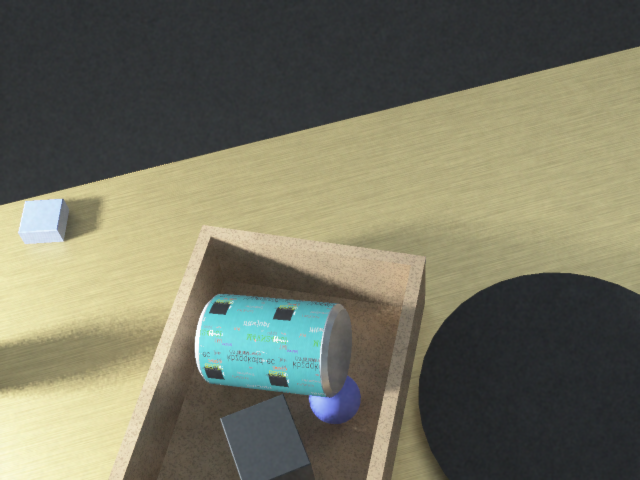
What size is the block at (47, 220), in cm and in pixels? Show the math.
Physical span: about 4.4 cm
Opposite edges: (21, 222), (67, 219)
Span in pixels = sqrt((67 - 21)^2 + (222 - 219)^2) = 46 px
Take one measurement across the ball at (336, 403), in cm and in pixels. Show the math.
Physical span: about 4.0 cm
Opposite edges: (315, 414), (359, 392)
Span in pixels = sqrt((359 - 315)^2 + (414 - 392)^2) = 49 px
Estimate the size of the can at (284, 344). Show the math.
Physical span: about 12.4 cm
Opposite edges: (196, 334), (350, 352)
Span in pixels = sqrt((350 - 196)^2 + (352 - 334)^2) = 155 px
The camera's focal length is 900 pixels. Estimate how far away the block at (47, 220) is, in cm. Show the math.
Distance = focal length * physical span / span in pixels = 900 * 4.4 / 46 = 86.1 cm
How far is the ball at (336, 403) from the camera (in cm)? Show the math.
Distance = focal length * physical span / span in pixels = 900 * 4.0 / 49 = 73.5 cm
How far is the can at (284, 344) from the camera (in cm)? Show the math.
Distance = focal length * physical span / span in pixels = 900 * 12.4 / 155 = 72.0 cm
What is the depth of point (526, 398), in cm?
75.4
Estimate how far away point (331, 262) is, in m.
0.781
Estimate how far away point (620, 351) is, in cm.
77.1
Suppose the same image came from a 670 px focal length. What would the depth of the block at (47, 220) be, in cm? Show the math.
Distance = focal length * physical span / span in pixels = 670 * 4.4 / 46 = 64.1 cm
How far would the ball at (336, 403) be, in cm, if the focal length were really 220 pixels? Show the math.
Distance = focal length * physical span / span in pixels = 220 * 4.0 / 49 = 18.0 cm
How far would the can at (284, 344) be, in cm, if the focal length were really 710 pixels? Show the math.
Distance = focal length * physical span / span in pixels = 710 * 12.4 / 155 = 56.8 cm
